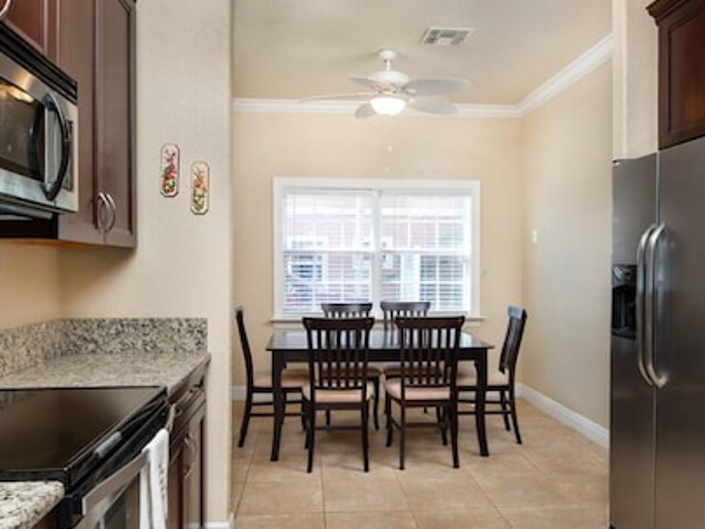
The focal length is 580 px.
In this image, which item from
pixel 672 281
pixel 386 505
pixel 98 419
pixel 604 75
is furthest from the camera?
pixel 604 75

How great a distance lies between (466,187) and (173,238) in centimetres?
351

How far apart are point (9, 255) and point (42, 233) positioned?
51 cm

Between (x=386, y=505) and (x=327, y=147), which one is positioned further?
(x=327, y=147)

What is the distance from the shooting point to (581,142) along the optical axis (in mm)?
4309

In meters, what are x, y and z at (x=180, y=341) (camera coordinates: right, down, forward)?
(-0.76, 0.34, 2.60)

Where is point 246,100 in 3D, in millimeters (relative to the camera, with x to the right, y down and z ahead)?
(-960, -1500, 5294)

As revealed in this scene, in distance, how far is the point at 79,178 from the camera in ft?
6.26

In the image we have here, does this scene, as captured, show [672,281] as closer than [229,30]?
Yes

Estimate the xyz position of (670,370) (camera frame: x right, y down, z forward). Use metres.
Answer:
(1.22, 0.41, 2.20)

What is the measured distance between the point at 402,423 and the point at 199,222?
6.05ft

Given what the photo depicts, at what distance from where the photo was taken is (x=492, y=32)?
3713mm

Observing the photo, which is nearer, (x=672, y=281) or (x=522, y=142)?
(x=672, y=281)

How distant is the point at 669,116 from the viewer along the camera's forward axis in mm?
2571

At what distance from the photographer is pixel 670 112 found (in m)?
2.56

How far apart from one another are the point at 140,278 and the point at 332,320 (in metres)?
1.27

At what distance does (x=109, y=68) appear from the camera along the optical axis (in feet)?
7.24

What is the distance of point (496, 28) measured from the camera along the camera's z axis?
3656mm

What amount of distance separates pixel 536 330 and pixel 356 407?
2.28 m

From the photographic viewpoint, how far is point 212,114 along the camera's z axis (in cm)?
258

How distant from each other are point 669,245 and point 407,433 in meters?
2.68

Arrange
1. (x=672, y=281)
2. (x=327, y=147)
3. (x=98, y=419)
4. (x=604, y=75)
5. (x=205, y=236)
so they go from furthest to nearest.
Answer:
(x=327, y=147), (x=604, y=75), (x=205, y=236), (x=672, y=281), (x=98, y=419)

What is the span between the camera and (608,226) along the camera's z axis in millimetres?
3920
